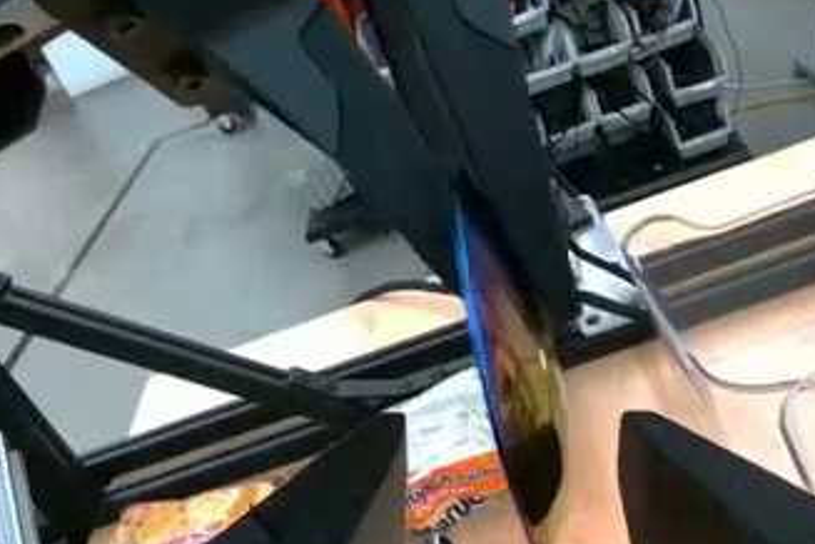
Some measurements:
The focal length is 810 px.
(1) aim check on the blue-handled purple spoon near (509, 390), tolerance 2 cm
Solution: Yes.
